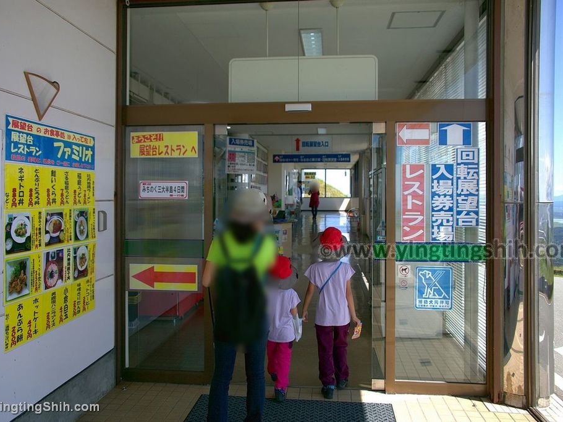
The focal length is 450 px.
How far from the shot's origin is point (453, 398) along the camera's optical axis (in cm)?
388

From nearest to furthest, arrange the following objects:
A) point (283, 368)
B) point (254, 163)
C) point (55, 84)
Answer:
point (55, 84) < point (283, 368) < point (254, 163)

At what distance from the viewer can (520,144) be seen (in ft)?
11.9

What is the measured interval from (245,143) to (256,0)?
4.63ft

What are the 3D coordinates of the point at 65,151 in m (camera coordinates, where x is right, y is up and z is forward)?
(-1.56, 0.43, 3.21)

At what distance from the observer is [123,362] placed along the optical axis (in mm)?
4122

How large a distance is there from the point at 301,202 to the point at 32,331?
24070 mm

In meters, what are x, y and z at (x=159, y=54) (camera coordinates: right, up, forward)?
(-1.24, 1.59, 4.53)

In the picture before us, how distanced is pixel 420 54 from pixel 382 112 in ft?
3.11

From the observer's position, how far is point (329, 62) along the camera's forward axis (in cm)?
405

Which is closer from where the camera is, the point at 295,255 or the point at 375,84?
the point at 375,84

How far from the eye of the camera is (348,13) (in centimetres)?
418

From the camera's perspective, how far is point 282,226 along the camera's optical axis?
9.86 meters

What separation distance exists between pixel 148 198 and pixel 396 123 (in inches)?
91.3

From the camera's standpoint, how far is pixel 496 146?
3.78 metres

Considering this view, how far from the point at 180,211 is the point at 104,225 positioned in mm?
670

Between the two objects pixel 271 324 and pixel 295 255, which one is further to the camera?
pixel 295 255

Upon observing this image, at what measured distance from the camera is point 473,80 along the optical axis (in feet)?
13.2

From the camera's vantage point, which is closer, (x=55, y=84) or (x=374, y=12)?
(x=55, y=84)

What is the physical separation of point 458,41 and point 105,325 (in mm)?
4063

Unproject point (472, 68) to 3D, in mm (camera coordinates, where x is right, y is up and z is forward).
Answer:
(1700, 1272, 4057)

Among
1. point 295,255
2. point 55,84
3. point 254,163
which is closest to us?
point 55,84

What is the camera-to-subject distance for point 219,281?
54cm
